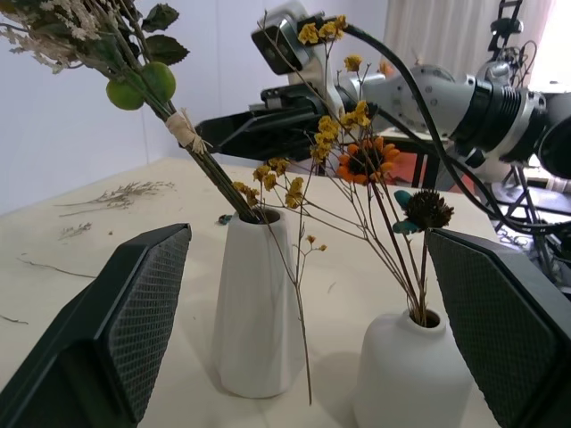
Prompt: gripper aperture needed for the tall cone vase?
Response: 6.0 cm

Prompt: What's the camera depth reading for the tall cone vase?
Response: 25.0 cm

